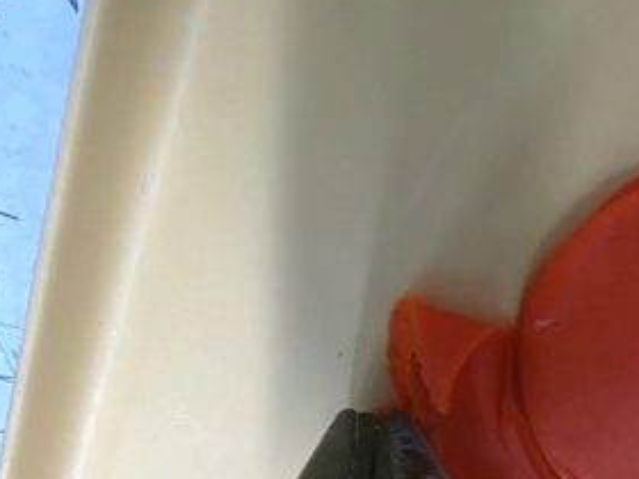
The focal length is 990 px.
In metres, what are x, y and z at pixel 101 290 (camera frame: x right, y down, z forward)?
(-0.033, 0.008, 0.153)

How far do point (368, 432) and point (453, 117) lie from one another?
0.043 metres

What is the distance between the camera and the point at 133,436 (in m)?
0.168

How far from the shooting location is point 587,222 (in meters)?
0.121

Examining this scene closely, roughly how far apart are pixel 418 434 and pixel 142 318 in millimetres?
49

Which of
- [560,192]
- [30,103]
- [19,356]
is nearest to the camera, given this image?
[560,192]

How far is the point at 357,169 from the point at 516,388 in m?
0.037

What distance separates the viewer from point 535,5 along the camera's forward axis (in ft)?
0.368

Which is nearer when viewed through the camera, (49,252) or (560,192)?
(560,192)

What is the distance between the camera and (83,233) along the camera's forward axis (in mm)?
147

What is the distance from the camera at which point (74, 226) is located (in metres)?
0.147

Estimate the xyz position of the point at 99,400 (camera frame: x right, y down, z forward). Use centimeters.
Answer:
(-3.7, 2.7, 16.6)

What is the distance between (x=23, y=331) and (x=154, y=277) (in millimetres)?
27

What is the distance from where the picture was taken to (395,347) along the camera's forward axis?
0.139 m

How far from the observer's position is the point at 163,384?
0.524 ft

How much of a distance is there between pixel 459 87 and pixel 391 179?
0.62 inches

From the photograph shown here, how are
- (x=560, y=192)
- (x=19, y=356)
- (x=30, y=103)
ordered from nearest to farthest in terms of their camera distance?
1. (x=560, y=192)
2. (x=30, y=103)
3. (x=19, y=356)

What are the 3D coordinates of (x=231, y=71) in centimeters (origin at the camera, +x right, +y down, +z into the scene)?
(-1.1, -2.1, 12.9)

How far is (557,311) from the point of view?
126mm

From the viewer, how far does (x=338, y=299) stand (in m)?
0.141

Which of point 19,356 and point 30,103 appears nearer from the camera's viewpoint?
point 30,103

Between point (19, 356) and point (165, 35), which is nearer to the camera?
point (165, 35)

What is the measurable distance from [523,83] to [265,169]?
0.037m
